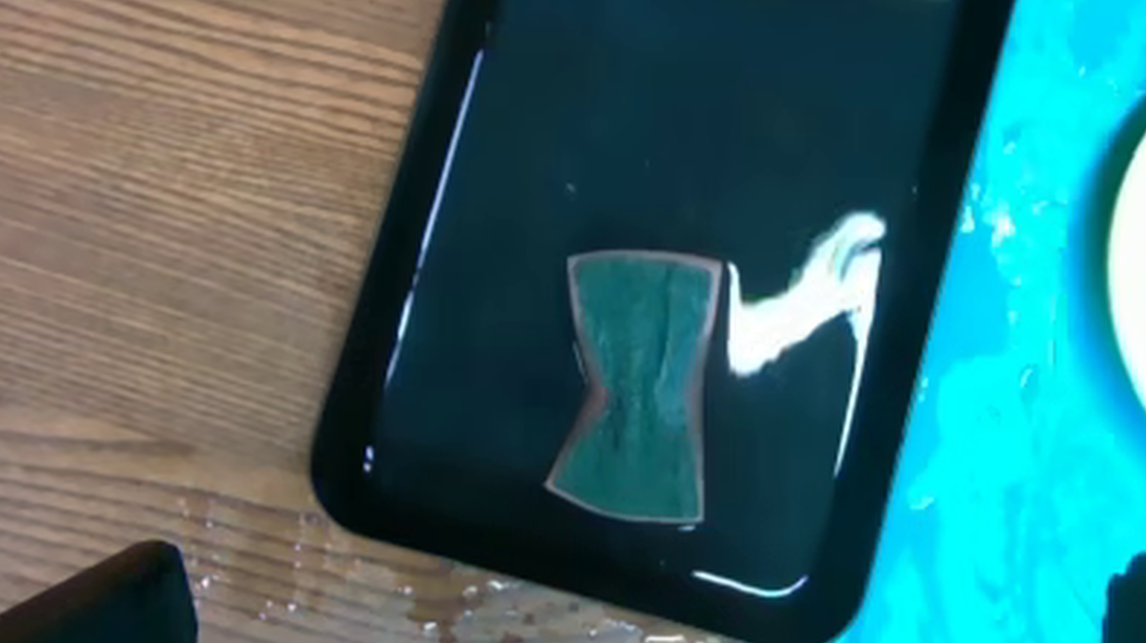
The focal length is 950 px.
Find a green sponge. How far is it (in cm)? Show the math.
Pixel: (647, 388)
Edge pixels: (623, 520), (645, 250)
Size in the image = √((645 - 623)² + (520 - 250)²) = 271 px
True size ≈ 9.1 cm
Depth = focal length · true size / size in the image = 950 · 9.1 / 271 = 31.9 cm
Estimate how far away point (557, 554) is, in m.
0.339
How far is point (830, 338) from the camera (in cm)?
34.7
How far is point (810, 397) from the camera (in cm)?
34.6
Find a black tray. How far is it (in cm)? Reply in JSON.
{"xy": [679, 82], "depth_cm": 35.3}
